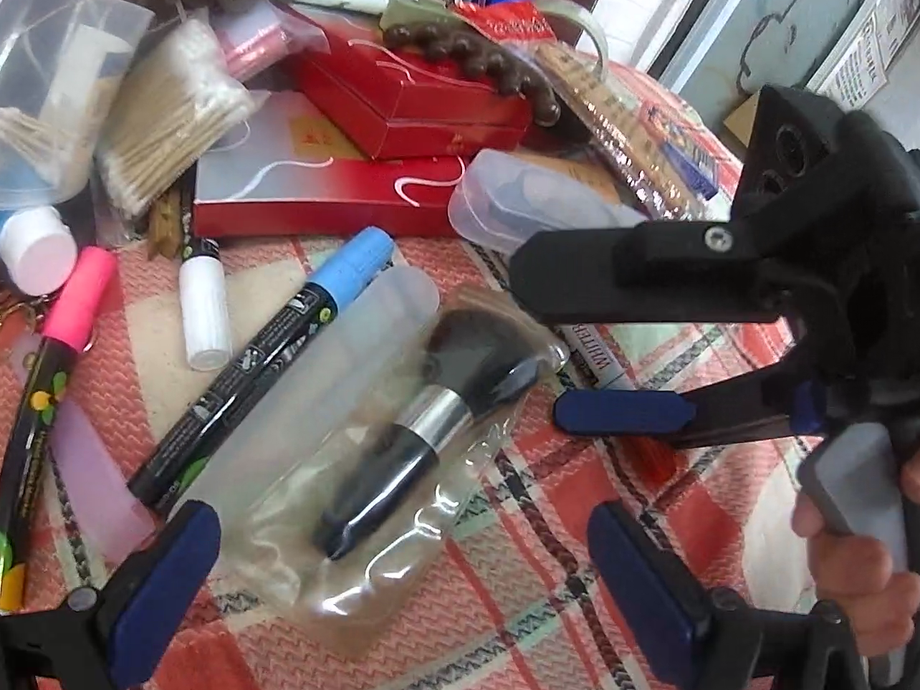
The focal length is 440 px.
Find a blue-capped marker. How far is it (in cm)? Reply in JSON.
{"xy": [276, 347], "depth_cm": 14.2}
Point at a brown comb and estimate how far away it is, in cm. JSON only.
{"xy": [476, 60], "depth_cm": 16.5}
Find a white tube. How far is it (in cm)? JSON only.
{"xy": [205, 305], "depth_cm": 14.1}
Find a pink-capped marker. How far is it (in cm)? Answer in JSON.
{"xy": [46, 398], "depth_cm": 11.0}
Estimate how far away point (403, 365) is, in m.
0.157
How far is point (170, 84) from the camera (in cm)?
12.3
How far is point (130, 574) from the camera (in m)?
0.071
